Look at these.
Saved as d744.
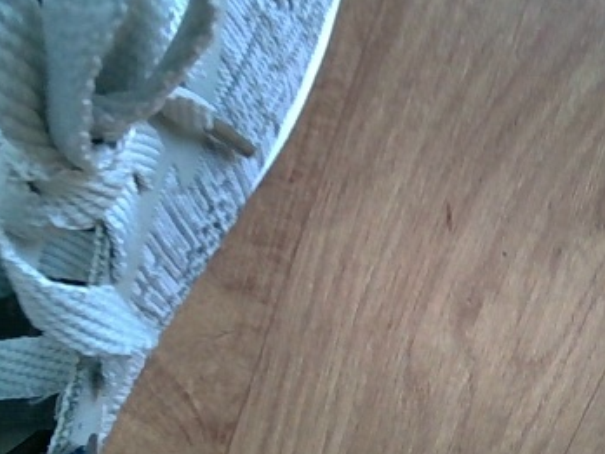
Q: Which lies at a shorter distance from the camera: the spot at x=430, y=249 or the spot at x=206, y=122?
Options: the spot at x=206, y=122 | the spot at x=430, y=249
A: the spot at x=206, y=122
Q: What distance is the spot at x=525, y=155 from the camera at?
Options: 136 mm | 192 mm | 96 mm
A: 192 mm
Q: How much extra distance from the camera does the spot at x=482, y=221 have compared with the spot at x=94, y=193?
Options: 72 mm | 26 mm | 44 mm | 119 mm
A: 119 mm
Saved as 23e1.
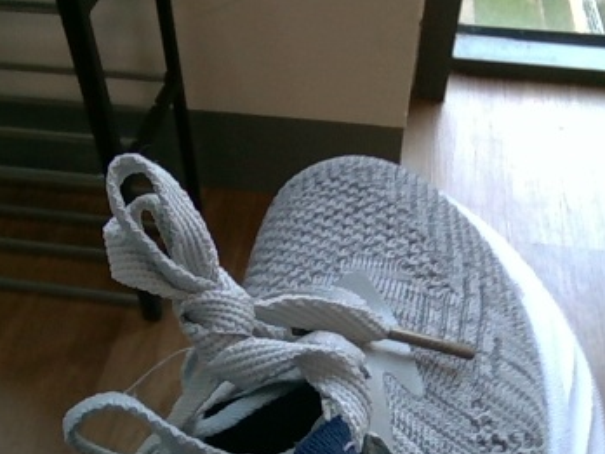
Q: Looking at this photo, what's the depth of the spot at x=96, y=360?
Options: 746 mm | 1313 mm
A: 746 mm
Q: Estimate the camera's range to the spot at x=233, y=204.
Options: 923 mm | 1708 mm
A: 923 mm
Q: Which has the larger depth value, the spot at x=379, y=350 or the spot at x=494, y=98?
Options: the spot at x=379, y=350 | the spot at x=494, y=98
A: the spot at x=494, y=98
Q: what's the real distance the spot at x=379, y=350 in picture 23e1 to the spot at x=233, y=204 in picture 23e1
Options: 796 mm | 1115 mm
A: 796 mm
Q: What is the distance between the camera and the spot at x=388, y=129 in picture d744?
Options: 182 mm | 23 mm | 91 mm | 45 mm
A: 182 mm
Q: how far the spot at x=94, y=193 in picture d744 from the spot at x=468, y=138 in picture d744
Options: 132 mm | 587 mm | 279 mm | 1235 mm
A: 132 mm
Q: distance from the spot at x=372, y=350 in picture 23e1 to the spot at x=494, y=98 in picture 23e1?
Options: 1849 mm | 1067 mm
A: 1067 mm
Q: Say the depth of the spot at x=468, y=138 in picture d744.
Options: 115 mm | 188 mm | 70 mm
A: 188 mm
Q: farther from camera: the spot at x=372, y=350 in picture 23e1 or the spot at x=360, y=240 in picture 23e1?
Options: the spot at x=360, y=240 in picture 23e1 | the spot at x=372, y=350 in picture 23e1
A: the spot at x=360, y=240 in picture 23e1
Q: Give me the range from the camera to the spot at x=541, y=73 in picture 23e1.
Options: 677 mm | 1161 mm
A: 1161 mm
